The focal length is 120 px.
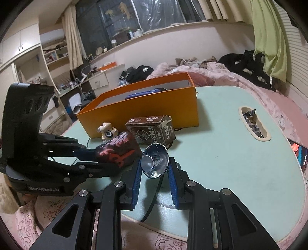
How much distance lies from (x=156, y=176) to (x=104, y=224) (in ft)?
0.25

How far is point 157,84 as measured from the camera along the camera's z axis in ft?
0.96

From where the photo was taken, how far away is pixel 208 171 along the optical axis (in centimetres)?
13.0

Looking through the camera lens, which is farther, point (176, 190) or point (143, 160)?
point (143, 160)

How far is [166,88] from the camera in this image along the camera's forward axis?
11.53 inches

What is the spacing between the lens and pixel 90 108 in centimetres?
28.3

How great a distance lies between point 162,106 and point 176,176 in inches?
5.21

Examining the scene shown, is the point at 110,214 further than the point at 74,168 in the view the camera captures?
No

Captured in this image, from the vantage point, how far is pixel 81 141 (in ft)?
0.91

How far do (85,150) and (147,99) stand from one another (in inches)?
4.89

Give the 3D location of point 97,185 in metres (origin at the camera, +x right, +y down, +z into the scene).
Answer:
(-0.088, 0.087, 0.157)

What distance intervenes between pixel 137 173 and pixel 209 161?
0.10m

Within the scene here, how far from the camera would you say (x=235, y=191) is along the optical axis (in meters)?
0.10

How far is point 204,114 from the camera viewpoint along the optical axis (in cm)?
23.8

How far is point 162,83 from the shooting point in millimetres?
290

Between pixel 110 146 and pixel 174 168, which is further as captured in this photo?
pixel 110 146

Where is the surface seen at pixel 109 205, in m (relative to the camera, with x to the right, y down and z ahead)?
(-0.023, 0.040, 0.050)
